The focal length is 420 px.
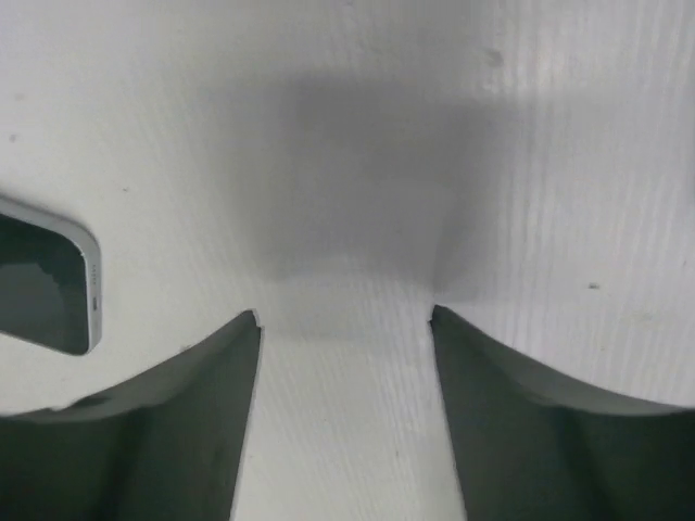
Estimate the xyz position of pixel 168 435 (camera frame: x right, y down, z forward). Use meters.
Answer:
(-0.032, 0.030, 0.075)

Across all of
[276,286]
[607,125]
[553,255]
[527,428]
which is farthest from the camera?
[276,286]

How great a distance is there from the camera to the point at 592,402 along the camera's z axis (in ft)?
0.219

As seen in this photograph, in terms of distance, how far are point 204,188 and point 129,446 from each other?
0.105 meters

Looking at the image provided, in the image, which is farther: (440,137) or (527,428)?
(440,137)

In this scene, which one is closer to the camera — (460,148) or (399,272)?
(460,148)

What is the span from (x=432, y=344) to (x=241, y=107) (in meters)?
0.111

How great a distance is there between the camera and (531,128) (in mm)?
123

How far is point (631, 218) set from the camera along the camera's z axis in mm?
131

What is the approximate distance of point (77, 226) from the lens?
16.8 cm

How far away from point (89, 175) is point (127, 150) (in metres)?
0.021

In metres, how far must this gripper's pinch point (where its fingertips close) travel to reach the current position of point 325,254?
0.024

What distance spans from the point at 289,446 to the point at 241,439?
9.9 centimetres

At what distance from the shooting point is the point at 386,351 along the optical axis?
17.3cm

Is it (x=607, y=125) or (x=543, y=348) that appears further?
(x=543, y=348)

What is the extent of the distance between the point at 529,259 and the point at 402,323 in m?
0.052

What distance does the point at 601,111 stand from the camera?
0.386ft

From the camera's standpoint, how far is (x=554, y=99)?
11.8cm

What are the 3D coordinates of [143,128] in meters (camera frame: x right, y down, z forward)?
(-0.069, -0.047, 0.143)

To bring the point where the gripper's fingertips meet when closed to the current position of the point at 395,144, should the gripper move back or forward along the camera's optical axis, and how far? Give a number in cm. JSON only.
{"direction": "back", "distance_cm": 1.8}

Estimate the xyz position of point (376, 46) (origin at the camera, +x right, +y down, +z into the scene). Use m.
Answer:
(0.008, -0.062, 0.119)

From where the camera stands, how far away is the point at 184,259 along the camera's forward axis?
0.167 metres

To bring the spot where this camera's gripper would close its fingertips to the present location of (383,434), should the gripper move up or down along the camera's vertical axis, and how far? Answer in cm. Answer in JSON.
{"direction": "down", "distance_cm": 6.2}

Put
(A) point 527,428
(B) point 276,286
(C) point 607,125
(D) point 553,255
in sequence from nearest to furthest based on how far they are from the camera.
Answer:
(A) point 527,428 < (C) point 607,125 < (D) point 553,255 < (B) point 276,286

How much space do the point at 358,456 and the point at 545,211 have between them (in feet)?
0.483

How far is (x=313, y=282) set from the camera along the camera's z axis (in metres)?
0.163

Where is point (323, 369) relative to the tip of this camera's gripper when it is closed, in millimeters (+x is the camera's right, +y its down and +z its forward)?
(-10, 27, 35)
